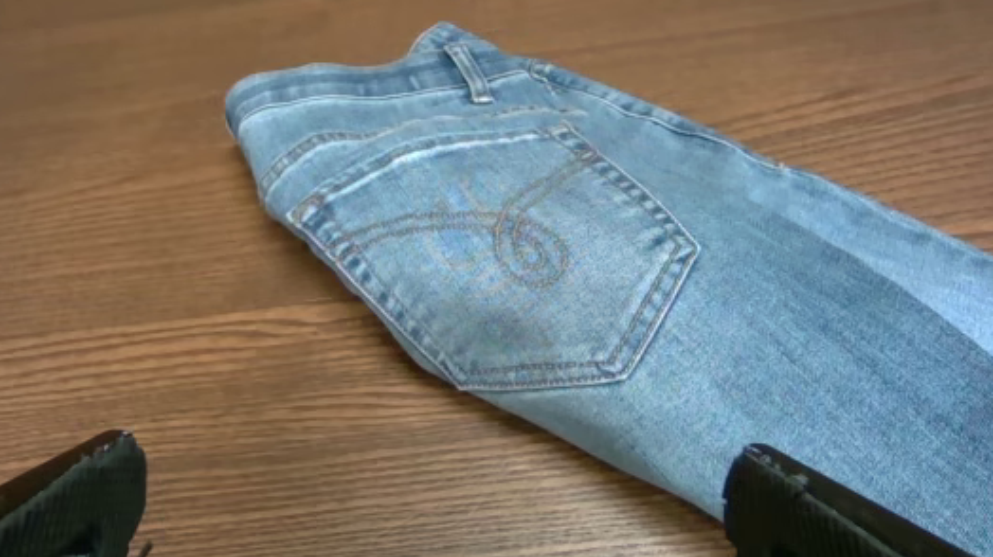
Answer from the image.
Input: Is the straight-line distance from the robot's fingertips to the back pocket at most 2.8 inches? (yes/no)
Output: no
Input: fingertips to the right of the jeans at pixel x=637, y=283? (yes/no)
Output: no
Input: Advancing 10 inches: do the gripper fingertips stop short of the jeans at pixel x=637, y=283? (yes/no)
Output: no
